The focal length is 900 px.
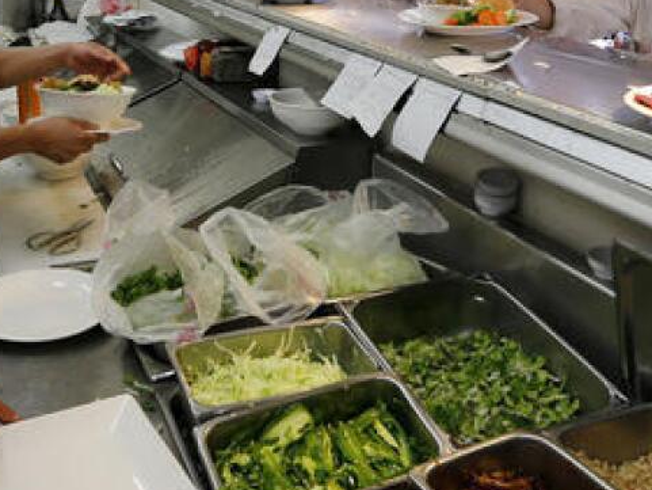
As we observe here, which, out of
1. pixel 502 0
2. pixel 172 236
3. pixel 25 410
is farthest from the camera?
pixel 502 0

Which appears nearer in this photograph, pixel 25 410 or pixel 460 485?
pixel 460 485

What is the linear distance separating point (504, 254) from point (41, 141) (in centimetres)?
125

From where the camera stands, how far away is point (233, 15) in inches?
127

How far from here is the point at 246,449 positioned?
1563mm

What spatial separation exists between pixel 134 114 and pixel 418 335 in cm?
176

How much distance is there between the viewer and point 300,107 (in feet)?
8.06

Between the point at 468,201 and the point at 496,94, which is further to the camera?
the point at 468,201

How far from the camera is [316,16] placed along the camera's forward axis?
2762mm

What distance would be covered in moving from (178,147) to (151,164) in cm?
10

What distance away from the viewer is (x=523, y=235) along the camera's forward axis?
79.2 inches

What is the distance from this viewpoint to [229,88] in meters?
3.08

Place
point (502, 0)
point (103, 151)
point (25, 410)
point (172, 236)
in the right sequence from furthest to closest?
point (103, 151) > point (502, 0) > point (172, 236) > point (25, 410)

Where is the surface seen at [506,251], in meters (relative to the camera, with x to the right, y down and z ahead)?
(0.40, 0.01, 2.03)

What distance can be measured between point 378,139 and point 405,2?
36.5 inches

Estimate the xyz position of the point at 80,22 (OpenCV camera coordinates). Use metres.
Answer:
(-1.44, -1.30, 5.19)

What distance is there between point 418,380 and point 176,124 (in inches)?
62.8

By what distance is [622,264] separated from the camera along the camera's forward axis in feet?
4.88

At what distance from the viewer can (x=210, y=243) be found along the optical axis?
1976mm

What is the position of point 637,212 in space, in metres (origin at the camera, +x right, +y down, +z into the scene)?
(0.55, -0.06, 1.62)

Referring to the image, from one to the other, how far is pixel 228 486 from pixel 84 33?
412 cm

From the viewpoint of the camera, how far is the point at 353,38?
2358 millimetres

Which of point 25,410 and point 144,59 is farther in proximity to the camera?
point 144,59
